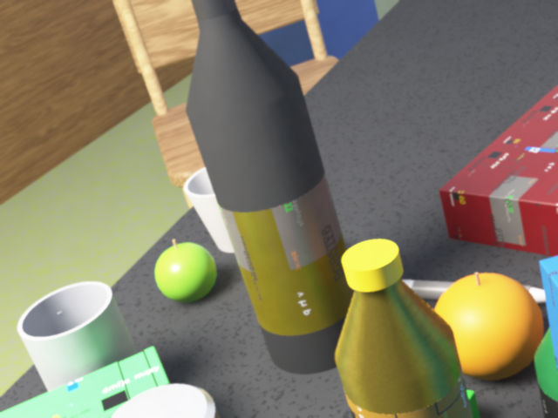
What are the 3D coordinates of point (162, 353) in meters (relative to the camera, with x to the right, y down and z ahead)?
(-0.107, 0.133, 0.792)

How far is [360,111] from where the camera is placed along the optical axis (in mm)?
1190

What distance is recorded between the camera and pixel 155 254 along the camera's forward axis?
0.975 meters

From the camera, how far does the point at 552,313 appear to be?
421 millimetres

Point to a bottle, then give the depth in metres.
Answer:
(396, 344), 0.450 metres

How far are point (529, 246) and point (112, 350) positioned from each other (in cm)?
37.5

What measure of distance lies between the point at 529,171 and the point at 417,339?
0.387 m

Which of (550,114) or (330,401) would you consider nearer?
(330,401)

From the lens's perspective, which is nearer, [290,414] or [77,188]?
[290,414]

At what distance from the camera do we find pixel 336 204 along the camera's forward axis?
3.159ft

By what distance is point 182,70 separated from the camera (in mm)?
3801

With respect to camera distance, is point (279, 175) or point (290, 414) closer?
point (279, 175)

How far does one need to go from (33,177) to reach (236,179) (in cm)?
266.7

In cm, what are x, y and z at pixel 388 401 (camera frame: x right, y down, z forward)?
(5.8, 10.2, 45.7)

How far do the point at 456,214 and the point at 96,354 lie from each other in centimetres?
35.7

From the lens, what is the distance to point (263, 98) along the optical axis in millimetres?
606

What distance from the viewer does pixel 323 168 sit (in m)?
0.665

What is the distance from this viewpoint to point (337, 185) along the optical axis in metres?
1.005
